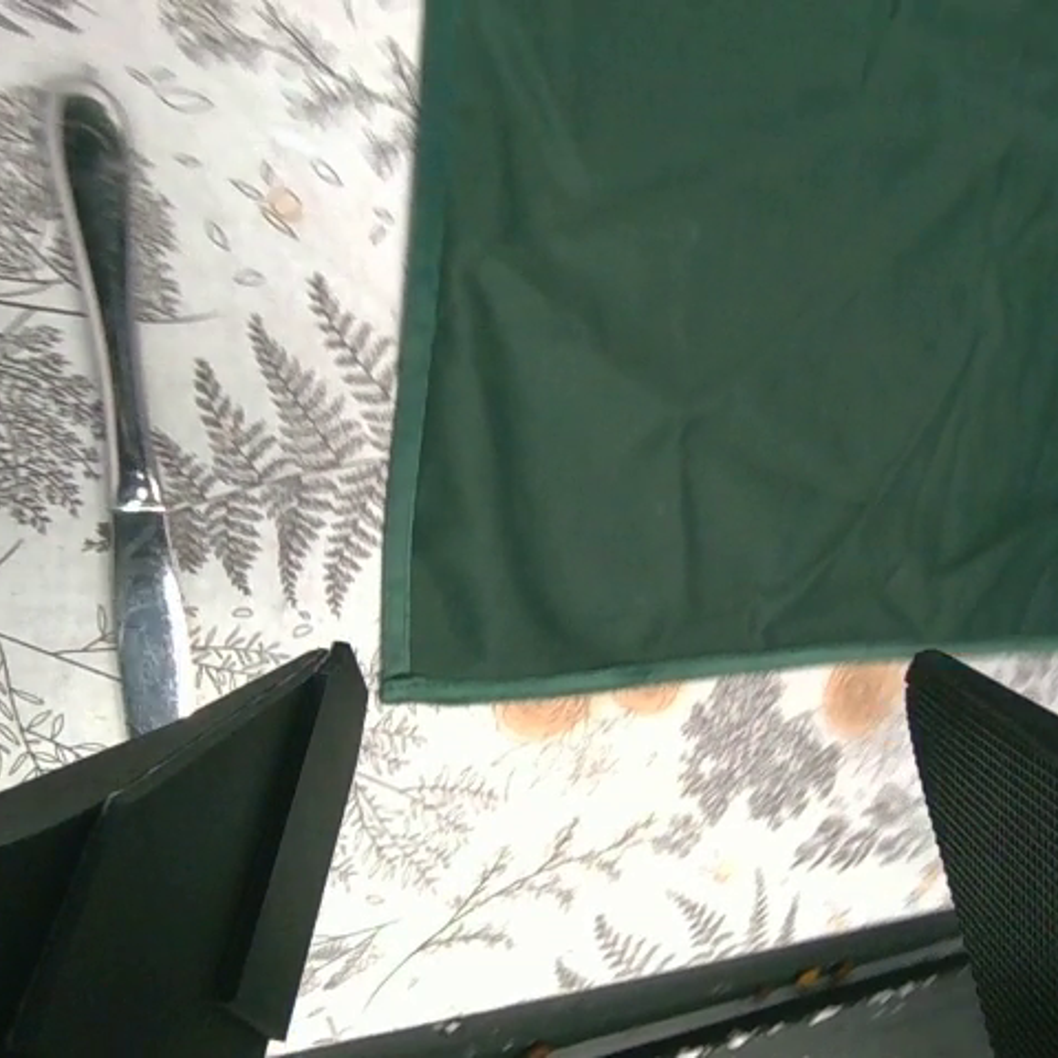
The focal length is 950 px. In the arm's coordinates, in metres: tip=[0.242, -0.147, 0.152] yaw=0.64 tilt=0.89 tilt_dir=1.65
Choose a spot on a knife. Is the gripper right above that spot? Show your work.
Knife: at (89, 144)
Going straight down, the gripper lands at: (354, 536)
Error right in the picture ≈ -0.059 m
Error up in the picture ≈ 0.097 m
Picture right, in the arm's axes = (cos(yaw), sin(yaw)) = (cos(0.64), sin(0.64)) = (0.802, 0.597)
Picture up, in the arm's axes = (-sin(yaw), cos(yaw)) = (-0.597, 0.802)
Move = error right × picture right + error up × picture up = -0.059 × (0.802, 0.597) + 0.097 × (-0.597, 0.802) = (-0.105, 0.043) m
Goal = tip + move = (0.242, -0.147) + (-0.105, 0.043) = (0.137, -0.104) m
Length of the move = √((-0.105)² + 0.043²) = 0.113 m
Lined up (within 0.02 m)? 0.113 ≥ 0.02, so no
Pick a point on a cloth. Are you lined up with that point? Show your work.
Cloth: at (840, 243)
Going straight down, the gripper lands at: (354, 536)
Error right in the picture ≈ 0.181 m
Error up in the picture ≈ 0.094 m
Picture right, in the arm's axes = (cos(yaw), sin(yaw)) = (cos(0.64), sin(0.64)) = (0.802, 0.597)
Picture up, in the arm's axes = (-sin(yaw), cos(yaw)) = (-0.597, 0.802)
Move = error right × picture right + error up × picture up = 0.181 × (0.802, 0.597) + 0.094 × (-0.597, 0.802) = (0.089, 0.183) m
Goal = tip + move = (0.242, -0.147) + (0.089, 0.183) = (0.331, 0.036) m
Length of the move = √(0.089² + 0.183²) = 0.203 m
Lined up (within 0.02 m)? 0.203 ≥ 0.02, so no
